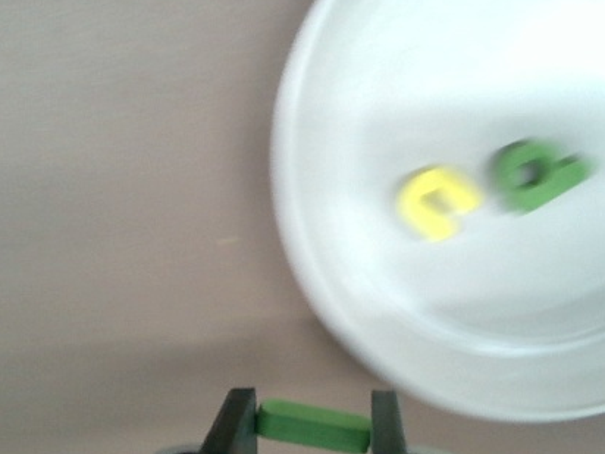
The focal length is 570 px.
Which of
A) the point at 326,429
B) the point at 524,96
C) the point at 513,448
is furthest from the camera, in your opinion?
the point at 513,448

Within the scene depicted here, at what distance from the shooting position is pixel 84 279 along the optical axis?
8.99 inches

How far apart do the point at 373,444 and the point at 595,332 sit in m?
0.136

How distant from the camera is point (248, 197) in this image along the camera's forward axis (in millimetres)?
218

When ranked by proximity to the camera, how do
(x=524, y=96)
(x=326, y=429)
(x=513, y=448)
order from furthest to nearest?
(x=513, y=448) > (x=524, y=96) > (x=326, y=429)

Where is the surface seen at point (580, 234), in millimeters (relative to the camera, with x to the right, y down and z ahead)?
(109, 3, 213)

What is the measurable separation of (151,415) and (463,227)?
14.9 cm

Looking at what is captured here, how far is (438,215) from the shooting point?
0.679ft

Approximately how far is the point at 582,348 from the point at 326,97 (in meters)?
0.142

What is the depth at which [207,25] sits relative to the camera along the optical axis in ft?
0.665

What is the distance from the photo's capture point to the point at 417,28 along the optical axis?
0.636 ft

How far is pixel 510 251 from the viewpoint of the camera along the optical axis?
0.705ft

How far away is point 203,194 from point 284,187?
0.040 meters

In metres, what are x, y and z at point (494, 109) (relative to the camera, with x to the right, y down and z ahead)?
(0.070, -0.043, 0.202)

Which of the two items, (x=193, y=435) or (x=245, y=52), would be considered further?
(x=193, y=435)

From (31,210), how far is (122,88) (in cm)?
5.8

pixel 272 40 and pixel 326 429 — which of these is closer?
pixel 326 429

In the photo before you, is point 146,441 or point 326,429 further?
point 146,441

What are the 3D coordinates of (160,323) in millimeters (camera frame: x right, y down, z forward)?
(-56, 38, 232)

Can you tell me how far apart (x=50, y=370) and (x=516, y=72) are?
0.215 m

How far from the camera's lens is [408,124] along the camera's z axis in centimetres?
20.3

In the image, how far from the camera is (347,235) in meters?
0.207

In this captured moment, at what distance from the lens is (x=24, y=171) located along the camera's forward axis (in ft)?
0.716
